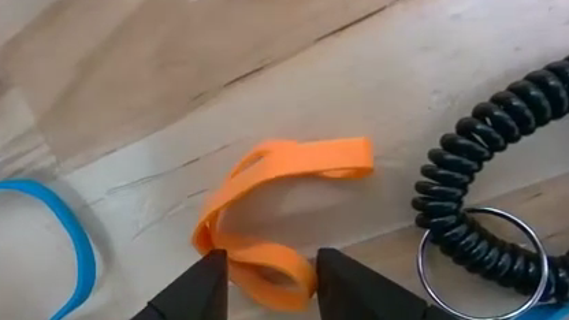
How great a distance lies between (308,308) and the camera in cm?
10.9

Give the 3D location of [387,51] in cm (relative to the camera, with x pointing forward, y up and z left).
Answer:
(9.3, 2.2, -2.0)

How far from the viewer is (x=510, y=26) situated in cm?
9.0

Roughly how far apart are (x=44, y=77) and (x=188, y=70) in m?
0.036

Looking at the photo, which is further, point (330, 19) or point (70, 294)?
point (70, 294)

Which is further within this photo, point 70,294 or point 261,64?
point 70,294

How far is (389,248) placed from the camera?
0.103 metres

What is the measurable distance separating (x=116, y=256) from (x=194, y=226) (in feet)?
0.081

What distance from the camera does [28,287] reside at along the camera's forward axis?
0.387ft

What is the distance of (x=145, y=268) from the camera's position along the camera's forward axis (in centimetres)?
11.2

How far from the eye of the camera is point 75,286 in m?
0.116

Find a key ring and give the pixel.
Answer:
[553,170]

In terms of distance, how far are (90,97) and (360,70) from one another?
0.062 m

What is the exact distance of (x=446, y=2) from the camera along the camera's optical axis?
90 millimetres

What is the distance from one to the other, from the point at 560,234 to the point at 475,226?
0.020 metres

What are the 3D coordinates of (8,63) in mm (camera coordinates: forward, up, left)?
(102, 24, 67)

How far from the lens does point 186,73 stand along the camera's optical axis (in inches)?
3.86
